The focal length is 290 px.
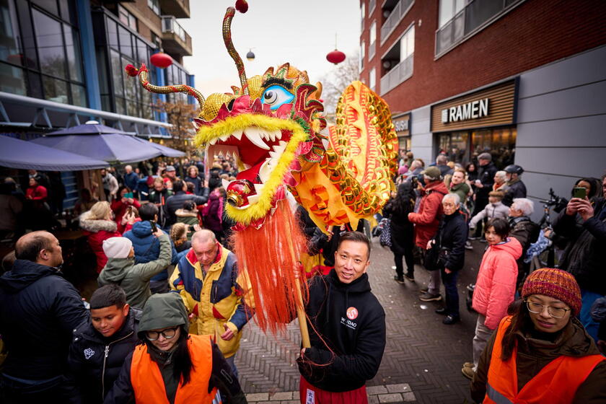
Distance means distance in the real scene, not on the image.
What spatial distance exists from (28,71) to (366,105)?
1066 cm

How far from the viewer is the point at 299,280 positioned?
158 centimetres

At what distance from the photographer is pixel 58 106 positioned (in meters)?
6.62

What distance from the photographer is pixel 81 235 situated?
204 inches

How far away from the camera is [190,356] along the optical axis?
1597 millimetres

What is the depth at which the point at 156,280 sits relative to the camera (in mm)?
3473

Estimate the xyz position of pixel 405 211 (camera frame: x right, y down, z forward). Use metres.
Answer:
(1.61, 0.14, 4.66)

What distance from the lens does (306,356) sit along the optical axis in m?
1.60

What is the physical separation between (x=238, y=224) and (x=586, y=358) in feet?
5.91

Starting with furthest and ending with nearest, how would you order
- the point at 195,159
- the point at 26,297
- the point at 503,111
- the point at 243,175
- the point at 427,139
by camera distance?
the point at 195,159 > the point at 427,139 > the point at 503,111 > the point at 26,297 > the point at 243,175

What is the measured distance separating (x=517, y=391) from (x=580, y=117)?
6.06m

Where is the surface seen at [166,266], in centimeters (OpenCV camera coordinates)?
(-138, 65, 297)

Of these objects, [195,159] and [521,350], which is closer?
[521,350]

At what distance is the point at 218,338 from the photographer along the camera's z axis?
7.86ft

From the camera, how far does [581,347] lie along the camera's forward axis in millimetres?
1442

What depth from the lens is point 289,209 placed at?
4.99ft

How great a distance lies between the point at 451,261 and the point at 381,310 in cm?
244

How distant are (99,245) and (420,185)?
495cm

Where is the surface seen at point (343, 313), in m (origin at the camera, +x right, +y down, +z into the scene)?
(0.23, 0.64, 1.69)

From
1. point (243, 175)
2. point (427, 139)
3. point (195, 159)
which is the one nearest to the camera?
point (243, 175)

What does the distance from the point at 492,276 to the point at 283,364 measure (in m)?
2.35

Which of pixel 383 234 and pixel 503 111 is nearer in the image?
pixel 383 234

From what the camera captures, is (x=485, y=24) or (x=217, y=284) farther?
(x=485, y=24)
